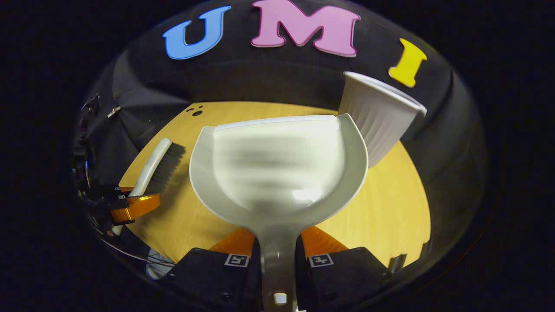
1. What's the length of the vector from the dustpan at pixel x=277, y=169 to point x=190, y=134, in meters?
About 0.423 meters
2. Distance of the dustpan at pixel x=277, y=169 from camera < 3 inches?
Nope
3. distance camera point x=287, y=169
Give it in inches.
About 6.4 inches
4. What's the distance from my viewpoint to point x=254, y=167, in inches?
About 6.6 inches
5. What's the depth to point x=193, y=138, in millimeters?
About 411 millimeters
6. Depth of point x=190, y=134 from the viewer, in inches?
About 16.6 inches
